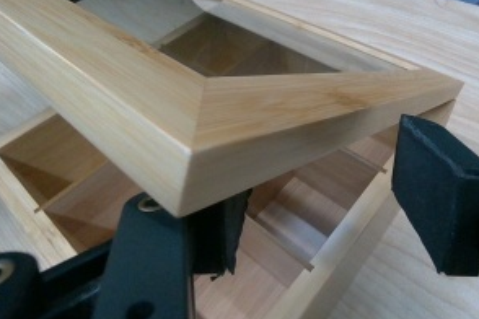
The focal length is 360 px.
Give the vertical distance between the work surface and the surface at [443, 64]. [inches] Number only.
0.0
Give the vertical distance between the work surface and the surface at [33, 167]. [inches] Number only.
1.8
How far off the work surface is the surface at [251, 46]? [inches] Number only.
2.9
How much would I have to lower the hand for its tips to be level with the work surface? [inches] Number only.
6.1
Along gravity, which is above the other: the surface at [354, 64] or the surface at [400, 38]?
surface at [354, 64]
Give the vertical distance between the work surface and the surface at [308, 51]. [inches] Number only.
2.9
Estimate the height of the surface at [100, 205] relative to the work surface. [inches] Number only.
1.8
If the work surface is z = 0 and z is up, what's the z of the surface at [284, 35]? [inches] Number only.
2.9
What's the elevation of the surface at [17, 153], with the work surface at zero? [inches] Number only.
2.5
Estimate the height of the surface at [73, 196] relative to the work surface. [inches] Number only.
2.6
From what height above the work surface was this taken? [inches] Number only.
9.5
